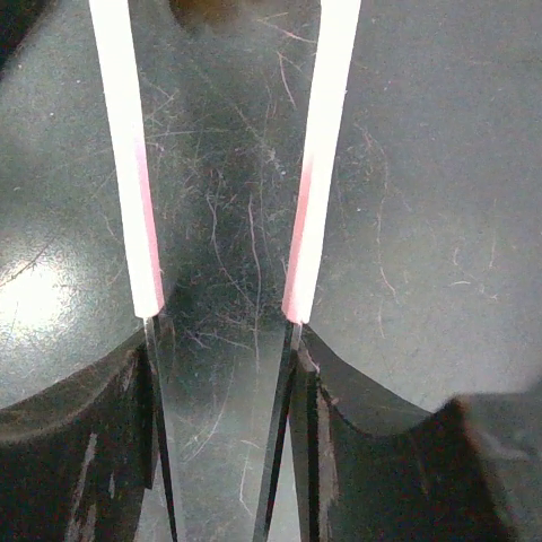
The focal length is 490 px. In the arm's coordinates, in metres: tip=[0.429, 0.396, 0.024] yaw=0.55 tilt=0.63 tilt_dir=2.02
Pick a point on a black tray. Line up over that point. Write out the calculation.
Black tray: pixel (523, 203)
Spot straight below the gripper: (228, 321)
Offset right in the picture ≈ 0.094 m
Offset up in the picture ≈ 0.037 m
Picture right, in the arm's axes = (cos(yaw), sin(yaw)) = (cos(0.55), sin(0.55)) = (0.853, 0.523)
Picture up, in the arm's axes = (-sin(yaw), cos(yaw)) = (-0.523, 0.853)
Move = offset right × picture right + offset up × picture up = 0.094 × (0.853, 0.523) + 0.037 × (-0.523, 0.853) = (0.061, 0.081) m
Goal = tip + move = (0.429, 0.396) + (0.061, 0.081) = (0.490, 0.477) m
Distance to move = √(0.061² + 0.081²) = 0.101 m
Already lined up (within 0.02 m)? 0.101 ≥ 0.02, so no
